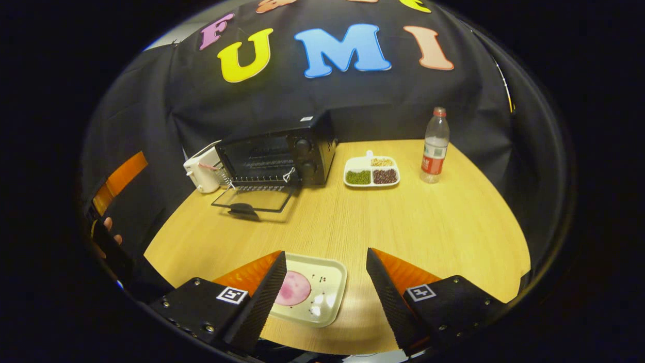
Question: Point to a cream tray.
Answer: (328, 304)

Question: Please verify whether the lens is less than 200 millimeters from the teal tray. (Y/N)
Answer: The camera can't see the teal tray from here.

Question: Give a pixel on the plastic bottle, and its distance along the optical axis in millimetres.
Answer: (434, 147), 305 millimeters

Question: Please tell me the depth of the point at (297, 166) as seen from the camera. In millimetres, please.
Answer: 446 millimeters

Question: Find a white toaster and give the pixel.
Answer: (202, 171)

